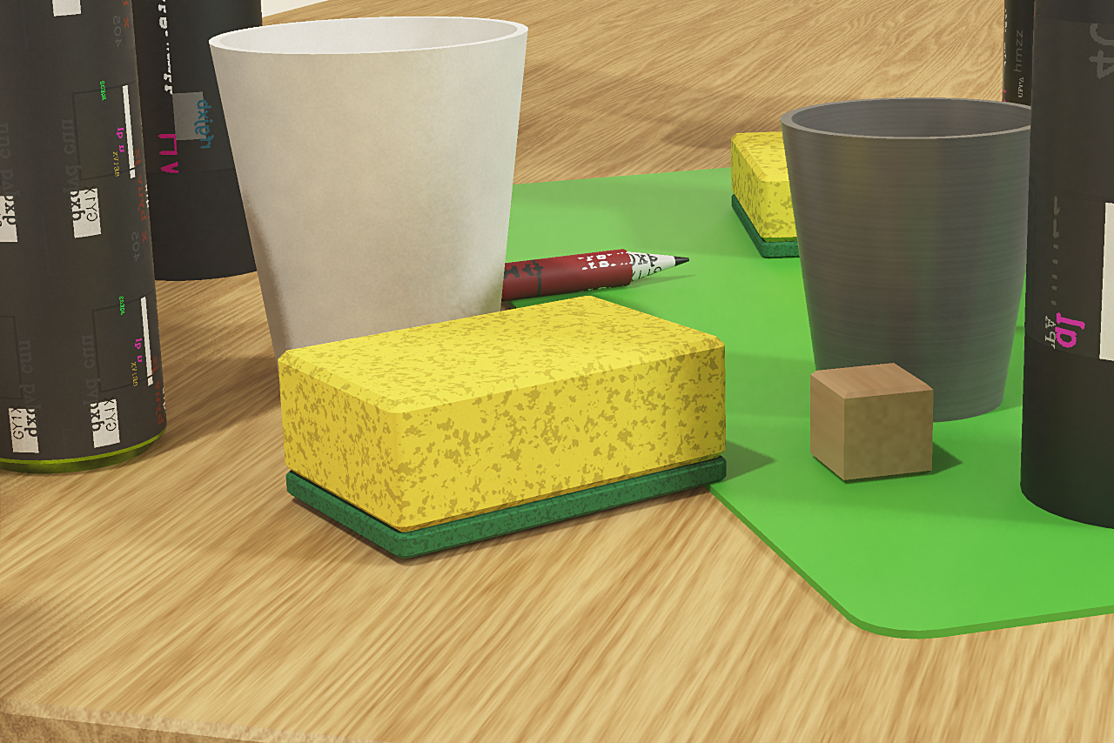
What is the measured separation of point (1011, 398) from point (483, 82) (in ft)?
0.562

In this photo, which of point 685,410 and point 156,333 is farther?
point 156,333

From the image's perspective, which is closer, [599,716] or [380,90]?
[599,716]

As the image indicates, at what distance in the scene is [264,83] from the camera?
0.576 metres

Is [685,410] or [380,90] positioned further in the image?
[380,90]

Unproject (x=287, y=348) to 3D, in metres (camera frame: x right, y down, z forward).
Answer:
(-0.078, -0.007, 0.611)

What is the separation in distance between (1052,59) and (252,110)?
0.224 meters

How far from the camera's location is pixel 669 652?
0.429m

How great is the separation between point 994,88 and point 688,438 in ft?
2.342

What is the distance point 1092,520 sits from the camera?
0.488m

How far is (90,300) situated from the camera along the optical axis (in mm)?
543

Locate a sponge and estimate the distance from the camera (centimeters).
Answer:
(501, 421), 48.5 centimeters

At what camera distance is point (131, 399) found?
557 mm

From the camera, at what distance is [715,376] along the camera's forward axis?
0.517 metres

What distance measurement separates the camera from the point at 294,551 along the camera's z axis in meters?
0.493

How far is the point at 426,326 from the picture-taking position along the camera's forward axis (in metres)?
0.537

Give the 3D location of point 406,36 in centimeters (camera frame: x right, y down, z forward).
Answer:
(-4.6, -10.3, 64.9)

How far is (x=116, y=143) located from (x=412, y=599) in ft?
0.516
